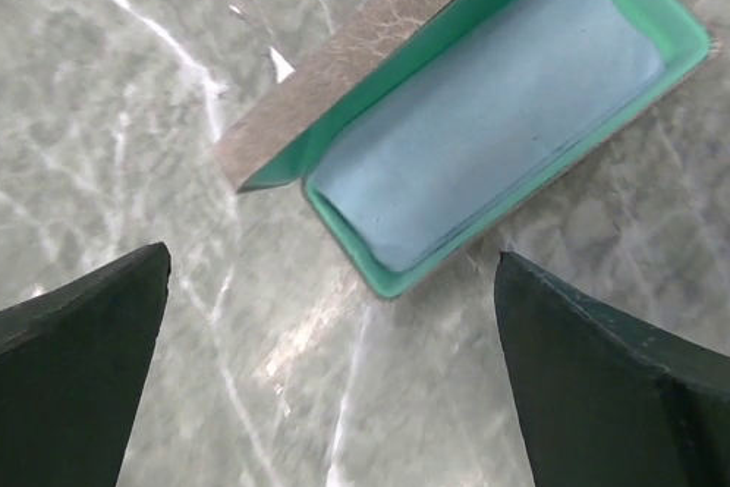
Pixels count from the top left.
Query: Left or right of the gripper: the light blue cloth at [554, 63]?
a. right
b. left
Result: a
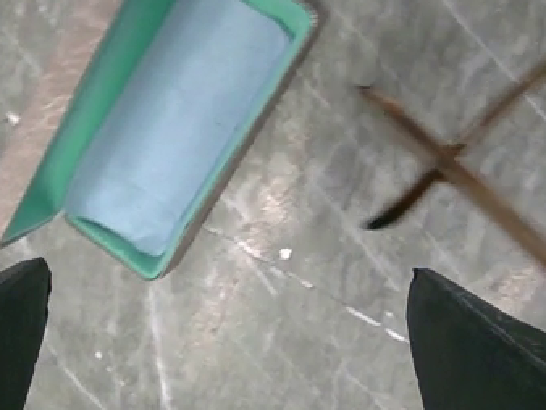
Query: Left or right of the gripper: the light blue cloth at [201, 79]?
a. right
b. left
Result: b
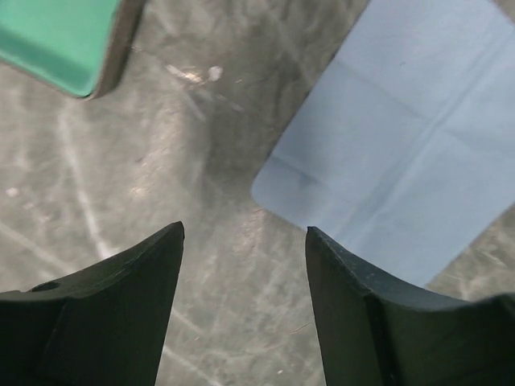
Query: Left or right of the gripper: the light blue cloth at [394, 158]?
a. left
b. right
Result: b
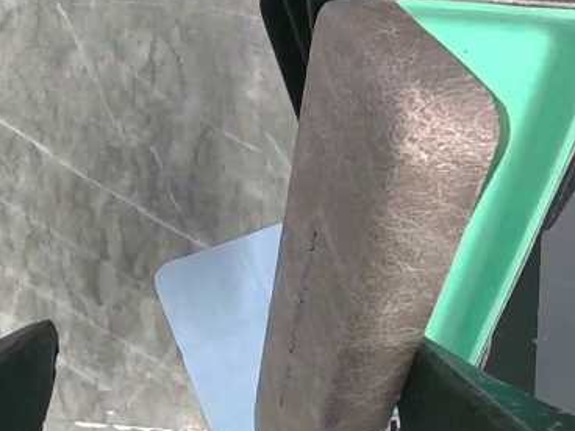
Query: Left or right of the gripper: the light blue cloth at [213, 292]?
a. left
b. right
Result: a
